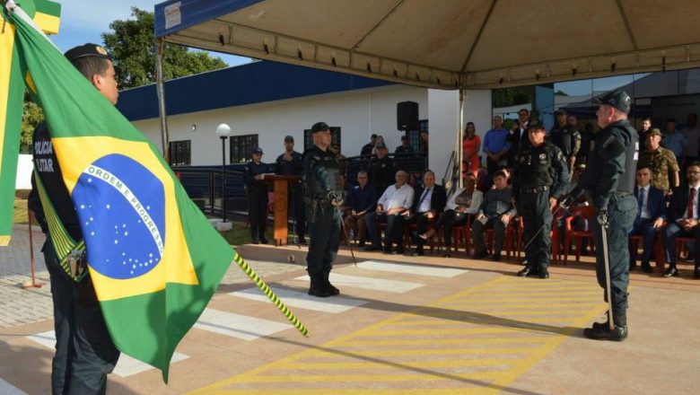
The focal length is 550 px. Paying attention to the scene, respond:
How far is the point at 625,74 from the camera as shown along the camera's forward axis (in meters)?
8.76

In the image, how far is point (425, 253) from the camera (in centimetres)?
929

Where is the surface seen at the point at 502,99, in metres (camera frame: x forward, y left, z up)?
(12.96, -3.62, 2.34)

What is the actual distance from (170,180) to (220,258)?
45cm

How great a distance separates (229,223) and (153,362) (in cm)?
1241

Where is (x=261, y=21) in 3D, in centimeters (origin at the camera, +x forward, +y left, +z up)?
(696, 113, 225)

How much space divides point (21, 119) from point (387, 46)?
6745 millimetres

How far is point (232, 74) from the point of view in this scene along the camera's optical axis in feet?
72.7

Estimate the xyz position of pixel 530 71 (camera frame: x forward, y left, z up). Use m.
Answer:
(9.48, -3.14, 2.19)

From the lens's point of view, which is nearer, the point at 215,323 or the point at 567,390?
the point at 567,390

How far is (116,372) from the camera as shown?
4.05 meters

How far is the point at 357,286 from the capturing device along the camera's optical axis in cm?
677

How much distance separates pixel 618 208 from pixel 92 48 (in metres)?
3.98

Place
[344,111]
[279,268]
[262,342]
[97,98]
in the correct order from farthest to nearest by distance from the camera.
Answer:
[344,111]
[279,268]
[262,342]
[97,98]

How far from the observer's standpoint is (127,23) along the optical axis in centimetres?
3809

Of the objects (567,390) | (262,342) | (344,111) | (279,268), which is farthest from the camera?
(344,111)

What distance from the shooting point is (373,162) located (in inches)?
484

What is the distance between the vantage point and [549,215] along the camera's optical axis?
696 centimetres

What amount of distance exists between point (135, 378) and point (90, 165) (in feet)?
7.44

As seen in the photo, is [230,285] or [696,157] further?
[696,157]

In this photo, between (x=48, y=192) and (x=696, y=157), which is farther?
(x=696, y=157)

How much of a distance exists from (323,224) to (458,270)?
2.41 m

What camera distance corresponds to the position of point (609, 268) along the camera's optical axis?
4434 mm
